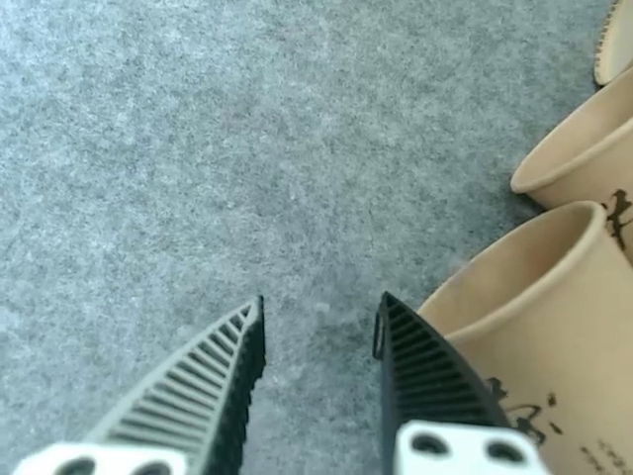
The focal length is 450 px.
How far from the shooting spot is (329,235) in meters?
0.175

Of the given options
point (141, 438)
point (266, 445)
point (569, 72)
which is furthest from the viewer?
point (569, 72)

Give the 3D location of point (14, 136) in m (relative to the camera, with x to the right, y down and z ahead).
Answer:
(-0.118, -0.041, 0.176)

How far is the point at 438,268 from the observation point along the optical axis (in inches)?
6.88

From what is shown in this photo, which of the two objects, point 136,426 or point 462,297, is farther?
point 462,297

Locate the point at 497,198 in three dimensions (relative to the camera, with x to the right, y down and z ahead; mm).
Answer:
(74, -17, 182)

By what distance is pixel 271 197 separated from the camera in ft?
0.581

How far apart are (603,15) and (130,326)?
0.244m

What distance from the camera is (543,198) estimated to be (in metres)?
0.156

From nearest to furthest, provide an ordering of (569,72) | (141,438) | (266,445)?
1. (141,438)
2. (266,445)
3. (569,72)

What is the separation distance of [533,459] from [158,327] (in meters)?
0.131

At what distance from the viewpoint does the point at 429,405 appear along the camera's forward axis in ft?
0.284

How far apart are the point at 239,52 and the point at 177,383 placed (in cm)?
14.6

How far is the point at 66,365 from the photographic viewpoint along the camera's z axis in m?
0.160

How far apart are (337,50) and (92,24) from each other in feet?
0.340

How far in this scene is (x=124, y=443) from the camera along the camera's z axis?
7.7 cm

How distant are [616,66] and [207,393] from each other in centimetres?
20.9

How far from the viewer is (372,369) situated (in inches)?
6.51

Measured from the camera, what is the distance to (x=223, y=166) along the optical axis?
179mm

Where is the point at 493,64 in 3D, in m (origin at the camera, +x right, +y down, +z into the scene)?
(0.077, -0.076, 0.195)

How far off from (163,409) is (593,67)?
21.6cm

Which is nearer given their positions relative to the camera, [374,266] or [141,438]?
[141,438]

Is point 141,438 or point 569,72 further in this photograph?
point 569,72
